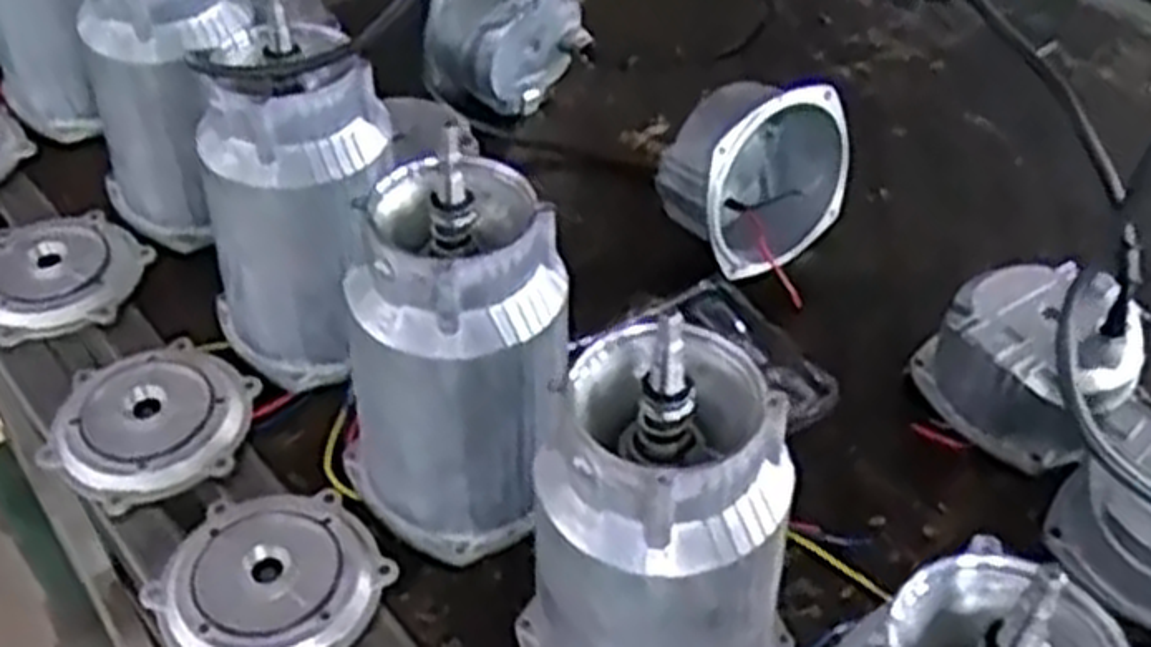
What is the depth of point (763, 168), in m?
0.866
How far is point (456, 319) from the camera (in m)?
0.646
